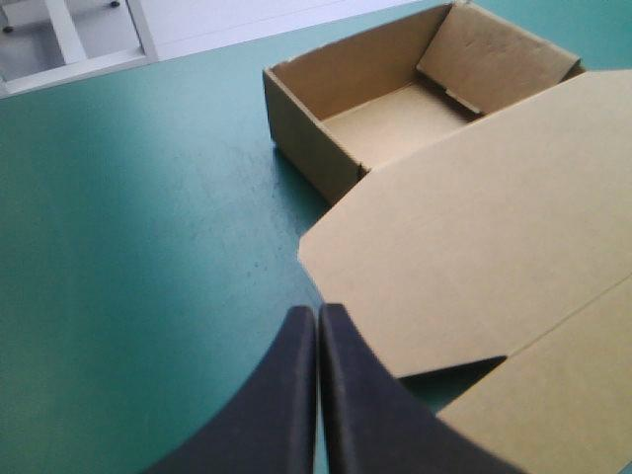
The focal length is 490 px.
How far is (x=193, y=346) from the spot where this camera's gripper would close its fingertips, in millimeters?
320

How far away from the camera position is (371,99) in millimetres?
632

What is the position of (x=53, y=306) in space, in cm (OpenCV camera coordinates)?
(-23.1, 8.4, 44.3)

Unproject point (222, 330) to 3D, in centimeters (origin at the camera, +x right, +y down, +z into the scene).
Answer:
(-7.6, 10.2, 42.2)

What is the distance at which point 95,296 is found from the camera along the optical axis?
449 millimetres

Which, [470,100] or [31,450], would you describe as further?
[470,100]

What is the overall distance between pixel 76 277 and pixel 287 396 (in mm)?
444

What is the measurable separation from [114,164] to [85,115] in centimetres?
11.8

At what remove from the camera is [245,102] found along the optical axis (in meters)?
0.659

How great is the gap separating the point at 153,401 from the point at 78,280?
0.150 meters

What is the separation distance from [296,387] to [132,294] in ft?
1.330

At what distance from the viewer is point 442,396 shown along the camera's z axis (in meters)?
0.377

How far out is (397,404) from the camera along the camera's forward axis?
0.075 m

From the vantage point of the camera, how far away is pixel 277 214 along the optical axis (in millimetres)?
516

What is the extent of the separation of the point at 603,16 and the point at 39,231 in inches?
34.76

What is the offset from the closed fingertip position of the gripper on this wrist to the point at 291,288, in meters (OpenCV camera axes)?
(-0.020, 0.039, 0.330)

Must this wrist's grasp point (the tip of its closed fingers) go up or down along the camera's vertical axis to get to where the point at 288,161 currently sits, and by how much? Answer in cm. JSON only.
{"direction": "up", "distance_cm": 9.2}

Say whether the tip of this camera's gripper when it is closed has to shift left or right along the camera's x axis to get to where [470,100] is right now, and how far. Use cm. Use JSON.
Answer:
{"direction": "right", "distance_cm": 19.4}

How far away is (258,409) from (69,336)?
40.7 centimetres

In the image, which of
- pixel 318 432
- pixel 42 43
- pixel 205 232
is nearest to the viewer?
pixel 318 432

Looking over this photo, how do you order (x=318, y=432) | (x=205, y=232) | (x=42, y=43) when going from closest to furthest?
(x=318, y=432)
(x=205, y=232)
(x=42, y=43)

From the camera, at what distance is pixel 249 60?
2.394 ft

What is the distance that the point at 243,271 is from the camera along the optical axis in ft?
1.529

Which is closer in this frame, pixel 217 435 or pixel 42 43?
pixel 217 435

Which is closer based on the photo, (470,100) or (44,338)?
(44,338)

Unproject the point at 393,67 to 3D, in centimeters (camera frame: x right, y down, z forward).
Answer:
(10.2, -18.1, 61.0)

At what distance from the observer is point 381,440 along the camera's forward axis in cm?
6.5
